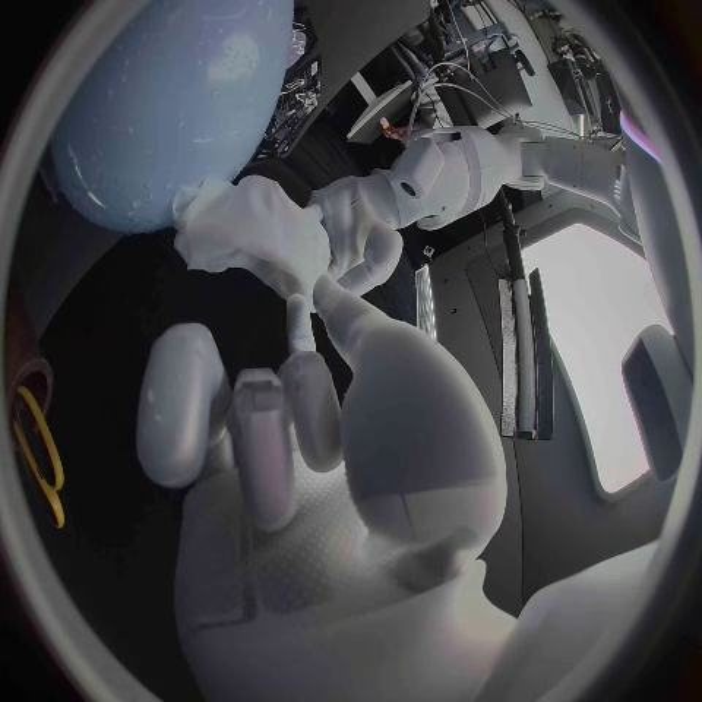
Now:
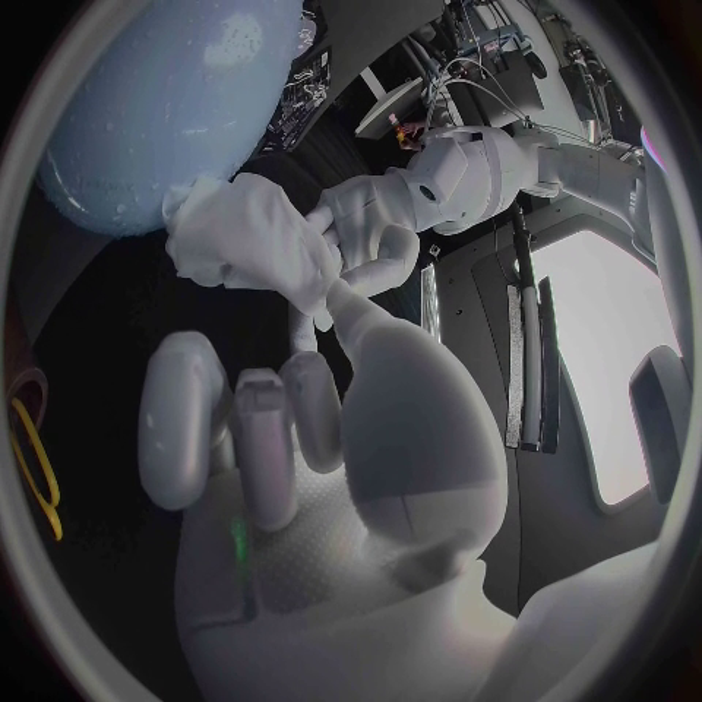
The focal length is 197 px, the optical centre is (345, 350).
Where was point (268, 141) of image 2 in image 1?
[262, 148]
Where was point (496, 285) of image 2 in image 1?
[489, 282]
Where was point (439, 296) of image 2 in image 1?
[434, 296]
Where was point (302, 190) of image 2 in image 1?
[294, 191]
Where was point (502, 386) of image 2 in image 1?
[497, 379]
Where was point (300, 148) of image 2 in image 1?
[293, 154]
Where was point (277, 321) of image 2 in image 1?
[273, 323]
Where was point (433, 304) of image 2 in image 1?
[428, 304]
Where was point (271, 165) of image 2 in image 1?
[266, 171]
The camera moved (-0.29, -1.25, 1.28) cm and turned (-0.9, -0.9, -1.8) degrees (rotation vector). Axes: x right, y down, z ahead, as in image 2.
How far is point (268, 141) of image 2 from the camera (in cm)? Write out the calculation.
Same point in image 1: (262, 148)
Lens distortion: too large to triangulate
Depth by eye ≈ 35.4 cm
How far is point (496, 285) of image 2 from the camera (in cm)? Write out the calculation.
Same point in image 1: (489, 282)
Lens distortion: too large to triangulate
Depth by eye ≈ 169.6 cm
